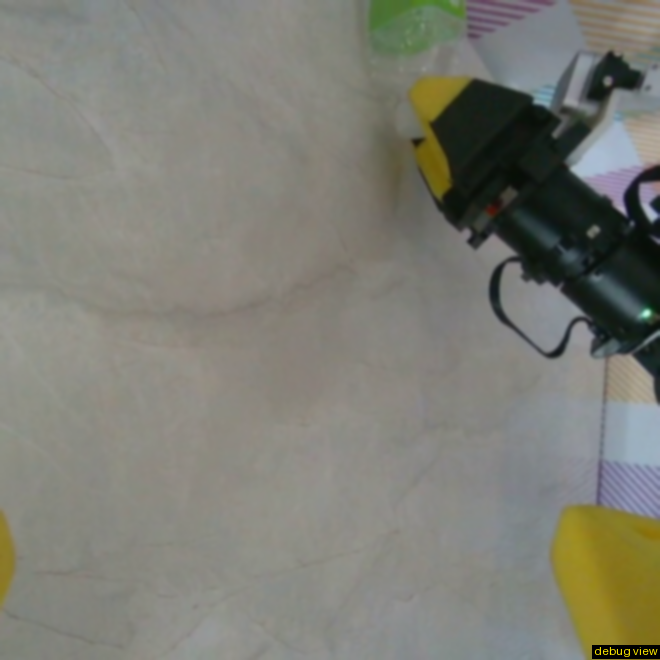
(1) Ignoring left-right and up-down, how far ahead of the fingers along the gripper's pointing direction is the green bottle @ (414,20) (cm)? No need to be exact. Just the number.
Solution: 32
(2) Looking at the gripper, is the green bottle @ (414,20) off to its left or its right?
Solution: right
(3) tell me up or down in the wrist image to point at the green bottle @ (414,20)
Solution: up
